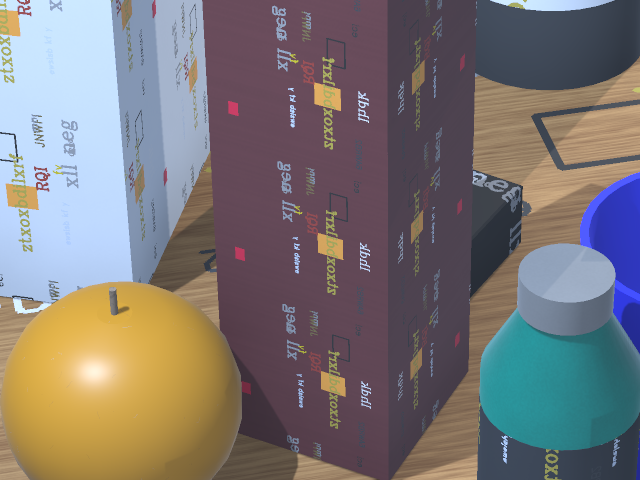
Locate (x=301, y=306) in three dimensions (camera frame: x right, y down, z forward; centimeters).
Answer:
(-0.6, 2.3, 86.2)

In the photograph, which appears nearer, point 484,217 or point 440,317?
point 440,317

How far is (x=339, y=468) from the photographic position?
2.948ft

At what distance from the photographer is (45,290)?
0.97m

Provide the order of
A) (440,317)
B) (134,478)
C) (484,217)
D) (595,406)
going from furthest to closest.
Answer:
(484,217) → (440,317) → (134,478) → (595,406)

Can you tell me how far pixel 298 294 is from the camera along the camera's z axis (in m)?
0.86

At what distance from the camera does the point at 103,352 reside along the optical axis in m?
0.84

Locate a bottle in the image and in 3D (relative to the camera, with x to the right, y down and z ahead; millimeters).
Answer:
(560, 376), at (74, 42, 784)

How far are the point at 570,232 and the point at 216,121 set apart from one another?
0.22 meters

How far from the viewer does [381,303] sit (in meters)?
0.84

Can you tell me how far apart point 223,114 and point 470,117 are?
0.09 meters

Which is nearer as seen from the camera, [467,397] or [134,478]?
[134,478]

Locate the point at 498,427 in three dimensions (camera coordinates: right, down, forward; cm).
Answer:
(5.7, 5.9, 80.1)

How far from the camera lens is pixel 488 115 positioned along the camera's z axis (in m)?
1.07

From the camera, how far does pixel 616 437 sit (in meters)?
0.80

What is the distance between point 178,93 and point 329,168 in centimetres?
18.5

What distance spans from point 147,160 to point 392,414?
0.504 ft

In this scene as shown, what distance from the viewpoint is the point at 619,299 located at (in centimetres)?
81.8
